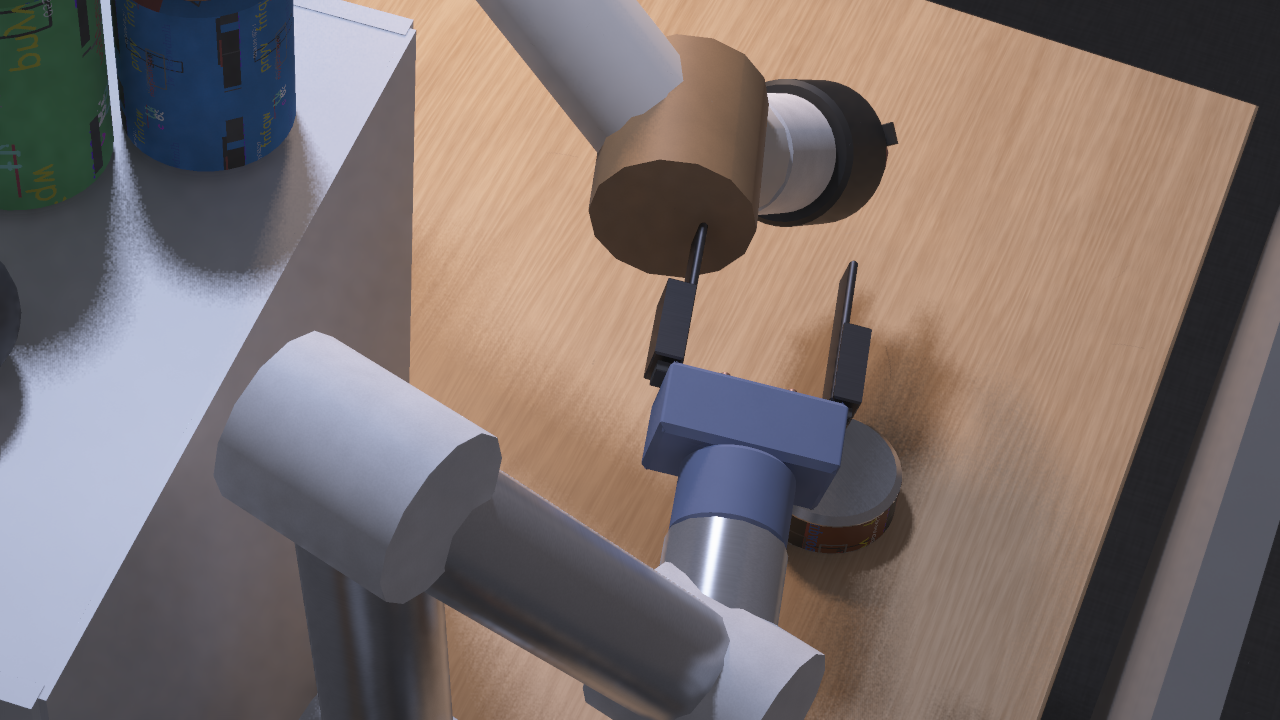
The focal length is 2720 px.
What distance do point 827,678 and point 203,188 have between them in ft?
1.647

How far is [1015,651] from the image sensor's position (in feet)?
5.110

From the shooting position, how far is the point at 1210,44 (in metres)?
3.297

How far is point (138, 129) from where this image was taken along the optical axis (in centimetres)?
122.5

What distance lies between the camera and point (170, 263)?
1.199 meters

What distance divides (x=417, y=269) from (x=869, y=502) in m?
0.337

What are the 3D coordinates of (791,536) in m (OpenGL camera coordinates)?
(0.088, -0.103, -1.585)

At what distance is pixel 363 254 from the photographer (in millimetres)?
1331

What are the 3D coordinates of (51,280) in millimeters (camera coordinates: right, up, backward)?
(-257, 35, -1187)

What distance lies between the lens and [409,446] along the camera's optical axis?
3.427ft

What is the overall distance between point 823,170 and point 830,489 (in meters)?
0.192

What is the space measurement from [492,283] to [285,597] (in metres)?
0.389

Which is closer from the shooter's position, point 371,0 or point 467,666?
point 467,666

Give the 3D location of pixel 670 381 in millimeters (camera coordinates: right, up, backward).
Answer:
(15, -10, -1315)

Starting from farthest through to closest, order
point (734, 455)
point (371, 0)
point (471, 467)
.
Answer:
point (371, 0) > point (734, 455) > point (471, 467)

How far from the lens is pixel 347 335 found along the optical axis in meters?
1.345

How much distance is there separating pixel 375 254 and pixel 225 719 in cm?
24.0

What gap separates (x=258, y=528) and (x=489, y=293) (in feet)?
1.472

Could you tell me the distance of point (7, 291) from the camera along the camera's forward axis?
111.7 cm

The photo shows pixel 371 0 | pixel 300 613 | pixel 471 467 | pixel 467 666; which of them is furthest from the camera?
pixel 371 0

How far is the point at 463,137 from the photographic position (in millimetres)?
1794

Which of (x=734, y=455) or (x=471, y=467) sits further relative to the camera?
(x=734, y=455)

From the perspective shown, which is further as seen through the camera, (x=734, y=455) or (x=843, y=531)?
(x=843, y=531)
